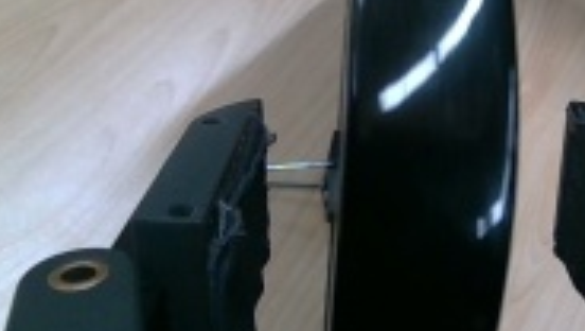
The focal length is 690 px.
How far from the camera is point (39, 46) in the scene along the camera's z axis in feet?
1.189

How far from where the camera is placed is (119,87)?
0.365m

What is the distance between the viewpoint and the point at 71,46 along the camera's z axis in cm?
36.7

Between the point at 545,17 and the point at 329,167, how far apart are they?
0.725ft

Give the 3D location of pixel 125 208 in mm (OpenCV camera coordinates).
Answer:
(-79, 20, 340)

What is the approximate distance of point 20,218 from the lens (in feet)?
1.065

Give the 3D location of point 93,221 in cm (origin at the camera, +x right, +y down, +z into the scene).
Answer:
(-9.3, 2.6, 33.3)

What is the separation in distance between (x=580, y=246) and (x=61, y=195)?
28.0 centimetres

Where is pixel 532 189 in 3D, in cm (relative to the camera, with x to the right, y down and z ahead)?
(14.9, 1.5, 41.7)

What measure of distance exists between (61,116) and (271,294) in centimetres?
13.6

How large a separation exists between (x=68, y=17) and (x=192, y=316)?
0.329m

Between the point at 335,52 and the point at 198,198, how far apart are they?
0.345 metres

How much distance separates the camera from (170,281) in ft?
0.254

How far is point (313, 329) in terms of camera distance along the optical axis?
341mm

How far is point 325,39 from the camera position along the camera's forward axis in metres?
0.418

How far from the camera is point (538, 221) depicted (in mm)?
408

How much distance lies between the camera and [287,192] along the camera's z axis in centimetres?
36.8
